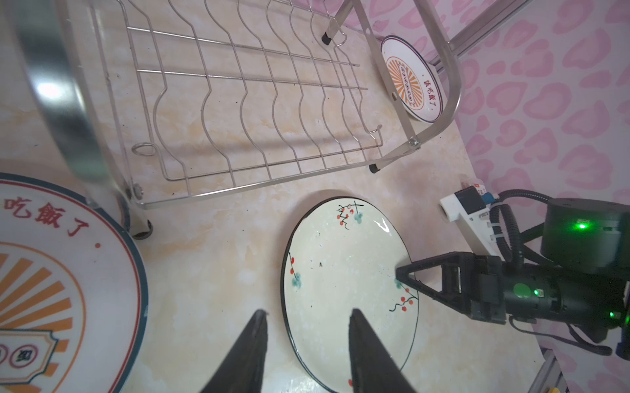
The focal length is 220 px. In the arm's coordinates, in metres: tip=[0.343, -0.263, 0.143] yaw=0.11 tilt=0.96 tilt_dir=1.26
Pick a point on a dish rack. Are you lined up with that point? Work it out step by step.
Dish rack: pixel (257, 156)
Spot straight below the gripper: (230, 306)
Offset right in the picture: about 0.012 m
Offset up in the picture: about 0.149 m
Picture right, in the arm's axes = (cos(yaw), sin(yaw)) = (cos(0.11), sin(0.11)) = (0.994, 0.110)
Picture up, in the arm's axes = (-sin(yaw), cos(yaw)) = (-0.110, 0.994)
Move = offset right * picture right + offset up * picture up = 0.012 * (0.994, 0.110) + 0.149 * (-0.110, 0.994) = (-0.004, 0.149) m
New position = tip + move = (0.343, -0.263) + (-0.004, 0.149) = (0.339, -0.114) m
Length of the move = sqrt((-0.004)^2 + 0.149^2) = 0.149 m
Lined up (within 0.02 m)? 0.149 >= 0.02, so no
